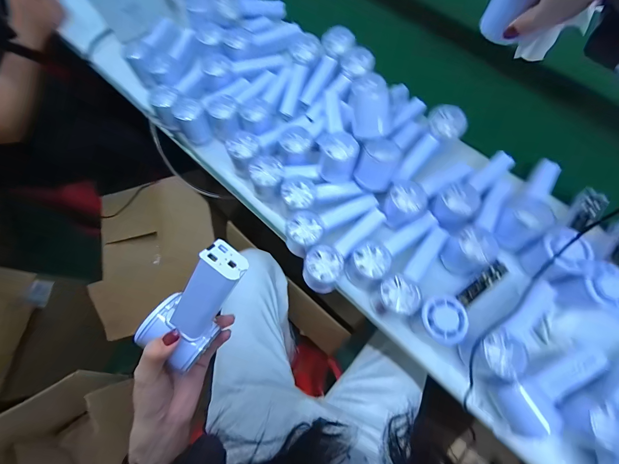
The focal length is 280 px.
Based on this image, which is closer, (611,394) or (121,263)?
(611,394)

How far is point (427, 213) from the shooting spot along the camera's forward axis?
429mm

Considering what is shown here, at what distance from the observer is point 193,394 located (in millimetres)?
298

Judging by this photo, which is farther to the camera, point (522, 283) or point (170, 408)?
point (522, 283)

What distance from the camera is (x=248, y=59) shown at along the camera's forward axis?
1.748 feet

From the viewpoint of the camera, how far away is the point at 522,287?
389 mm

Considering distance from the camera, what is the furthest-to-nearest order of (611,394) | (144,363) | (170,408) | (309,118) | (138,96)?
(138,96), (309,118), (611,394), (170,408), (144,363)

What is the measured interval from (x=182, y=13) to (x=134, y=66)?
19.4 centimetres

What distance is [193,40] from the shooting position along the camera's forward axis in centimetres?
55.2

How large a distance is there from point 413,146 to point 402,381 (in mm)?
437

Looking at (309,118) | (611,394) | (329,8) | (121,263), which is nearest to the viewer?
(611,394)

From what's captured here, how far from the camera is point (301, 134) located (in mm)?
468

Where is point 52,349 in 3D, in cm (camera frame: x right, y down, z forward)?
(-79.8, 36.5, 88.1)

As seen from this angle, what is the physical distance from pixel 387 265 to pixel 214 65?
47.1cm

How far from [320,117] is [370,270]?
0.275 meters

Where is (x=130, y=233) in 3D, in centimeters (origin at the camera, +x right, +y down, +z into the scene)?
(-60.7, 0.4, 96.2)

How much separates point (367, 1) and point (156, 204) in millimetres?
852

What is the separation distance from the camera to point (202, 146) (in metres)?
0.530

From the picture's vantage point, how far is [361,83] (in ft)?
1.576

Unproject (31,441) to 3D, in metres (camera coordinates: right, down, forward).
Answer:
(-0.611, 0.461, 0.622)

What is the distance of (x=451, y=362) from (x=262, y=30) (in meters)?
0.649

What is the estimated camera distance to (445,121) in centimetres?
44.5

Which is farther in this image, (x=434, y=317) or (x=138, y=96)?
(x=138, y=96)
